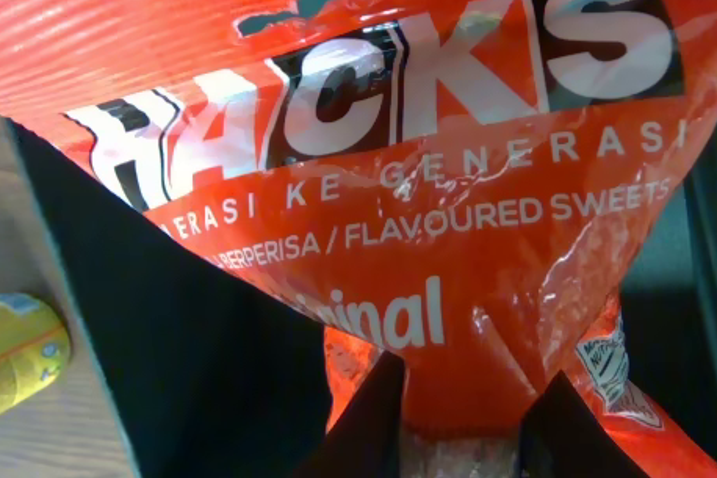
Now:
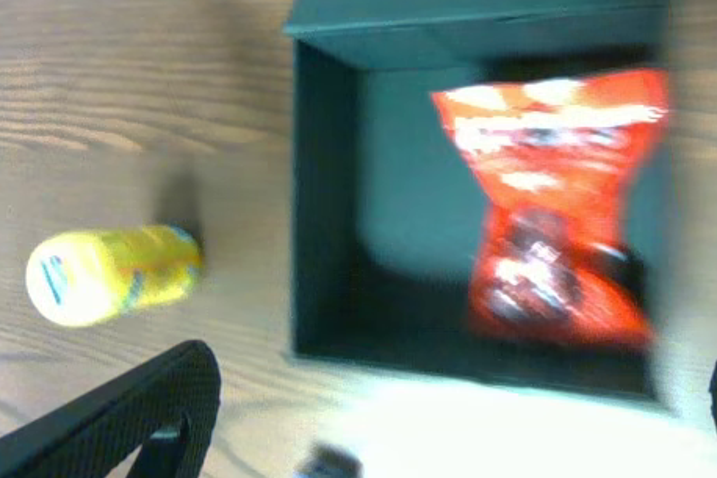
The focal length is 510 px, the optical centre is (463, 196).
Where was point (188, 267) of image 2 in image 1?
[44, 347]
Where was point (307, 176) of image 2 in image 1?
[104, 223]
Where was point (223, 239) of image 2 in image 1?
hidden
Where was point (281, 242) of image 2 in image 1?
hidden
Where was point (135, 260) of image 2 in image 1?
out of view
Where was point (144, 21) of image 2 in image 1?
out of view
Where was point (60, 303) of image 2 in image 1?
out of view
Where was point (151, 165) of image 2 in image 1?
out of view
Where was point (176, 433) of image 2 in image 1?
on the gripper
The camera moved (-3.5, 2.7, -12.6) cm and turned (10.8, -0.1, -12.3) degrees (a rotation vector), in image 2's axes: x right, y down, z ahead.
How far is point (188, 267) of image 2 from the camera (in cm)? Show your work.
Same point in image 1: (44, 347)
Lens distortion: small
Corrected for the turn = (44, 347) rotated by (-10.8, 0.1, 12.3) degrees = (-14, 356)
Disparity in x = -14 - 188 = -202 px
Pixels from centre = -14 - 463 = -477 px
Depth = (focal length · move right - pixels from centre · move ahead) / disparity = (510 · (-3.5) - (-477) · (-12.6)) / (-202) = (-1785 - 6010.2) / (-202) = -7795.2 / (-202) = 38.6 cm
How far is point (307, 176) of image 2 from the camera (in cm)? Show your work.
Same point in image 1: (104, 223)
Lens distortion: small
Corrected for the turn = (104, 223) rotated by (-10.8, 0.1, 12.3) degrees = (93, 241)
Disparity in x = 93 - 307 = -214 px
Pixels from centre = 93 - 463 = -370 px
Depth = (focal length · move right - pixels from centre · move ahead) / disparity = (510 · (-3.5) - (-370) · (-12.6)) / (-214) = (-1785 - 4662) / (-214) = -6447 / (-214) = 30.1 cm
